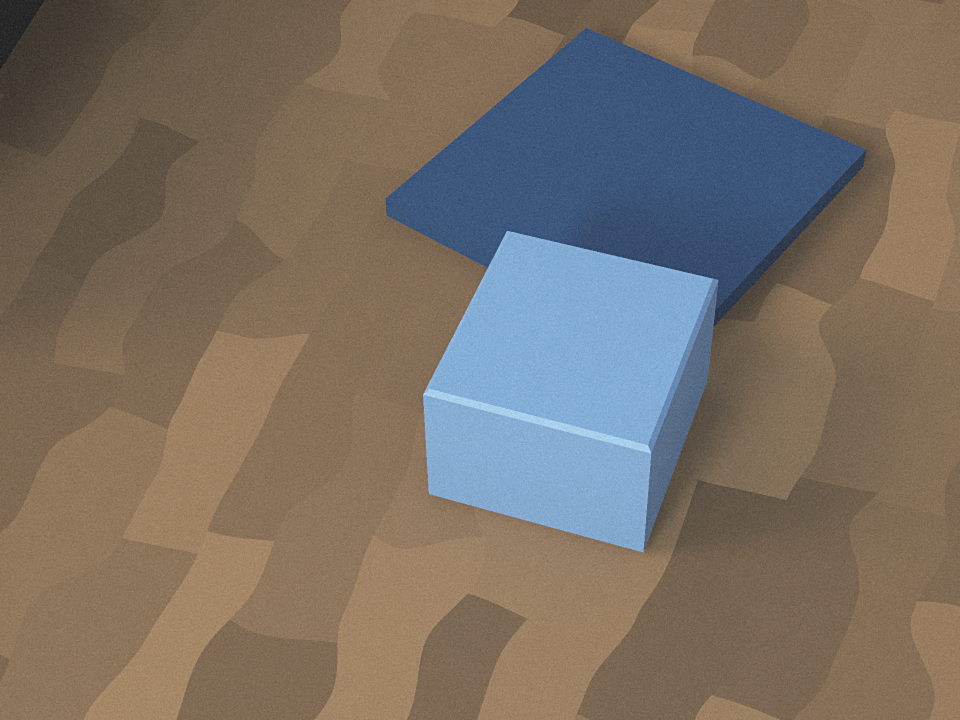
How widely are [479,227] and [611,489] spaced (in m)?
0.10

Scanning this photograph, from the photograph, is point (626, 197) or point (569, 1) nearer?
point (626, 197)

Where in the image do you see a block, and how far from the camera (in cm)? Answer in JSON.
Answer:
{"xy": [570, 389], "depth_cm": 38.7}

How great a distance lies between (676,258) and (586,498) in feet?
0.28

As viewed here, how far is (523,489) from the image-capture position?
1.309 feet

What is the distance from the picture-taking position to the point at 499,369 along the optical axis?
391 millimetres

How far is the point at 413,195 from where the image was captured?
1.554 feet

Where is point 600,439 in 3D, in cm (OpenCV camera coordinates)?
(2.5, 1.6, 37.8)

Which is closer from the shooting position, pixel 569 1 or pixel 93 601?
pixel 93 601

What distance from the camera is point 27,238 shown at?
1.554 feet

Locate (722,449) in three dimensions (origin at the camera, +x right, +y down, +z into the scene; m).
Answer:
(0.056, 0.020, 0.421)

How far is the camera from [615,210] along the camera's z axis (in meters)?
0.47

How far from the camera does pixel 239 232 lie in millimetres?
474

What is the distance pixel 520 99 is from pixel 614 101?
25 millimetres

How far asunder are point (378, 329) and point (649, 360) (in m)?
0.08

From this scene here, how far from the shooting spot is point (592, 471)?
1.268ft

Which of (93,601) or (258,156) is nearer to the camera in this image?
(93,601)

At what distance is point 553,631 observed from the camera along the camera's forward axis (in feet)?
1.27
